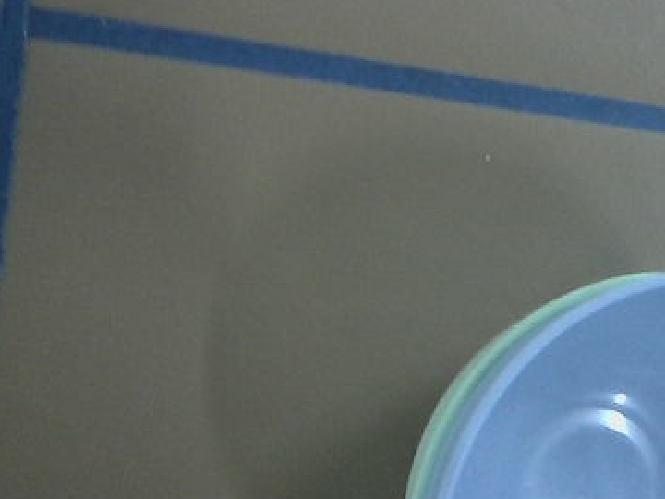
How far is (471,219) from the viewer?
0.310m

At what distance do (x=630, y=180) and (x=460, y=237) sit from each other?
0.071m

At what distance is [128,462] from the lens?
29.3 centimetres

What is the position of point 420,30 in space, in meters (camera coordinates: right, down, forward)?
(0.033, -0.082, 0.317)

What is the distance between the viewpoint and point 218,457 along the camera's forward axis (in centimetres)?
29.6

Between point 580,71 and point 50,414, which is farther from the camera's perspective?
point 580,71

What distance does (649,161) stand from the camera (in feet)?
1.045

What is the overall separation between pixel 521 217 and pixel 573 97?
0.169 feet

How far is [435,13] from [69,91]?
0.132m

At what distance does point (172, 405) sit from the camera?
0.296 metres

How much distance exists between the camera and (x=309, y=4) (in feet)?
1.030

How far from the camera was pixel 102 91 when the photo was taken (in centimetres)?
30.1

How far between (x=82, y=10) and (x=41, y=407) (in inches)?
5.27

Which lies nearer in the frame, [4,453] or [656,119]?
[4,453]

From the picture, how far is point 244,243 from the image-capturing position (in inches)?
11.87

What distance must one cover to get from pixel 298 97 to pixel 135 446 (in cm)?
13.0

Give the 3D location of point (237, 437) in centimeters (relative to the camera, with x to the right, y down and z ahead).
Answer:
(-3.1, 6.3, 29.6)

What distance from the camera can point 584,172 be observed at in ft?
1.035

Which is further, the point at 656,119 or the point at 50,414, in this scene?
the point at 656,119

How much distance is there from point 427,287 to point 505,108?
0.073 metres

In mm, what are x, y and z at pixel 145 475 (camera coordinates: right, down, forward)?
(-61, 74, 293)
